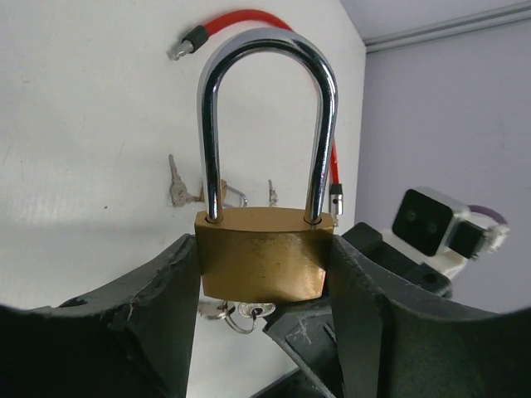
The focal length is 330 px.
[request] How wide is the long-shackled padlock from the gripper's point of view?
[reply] 1.7 inches.
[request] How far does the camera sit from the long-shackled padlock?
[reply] 5.1 inches.
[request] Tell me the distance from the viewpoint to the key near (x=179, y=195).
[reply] 12.5 inches.
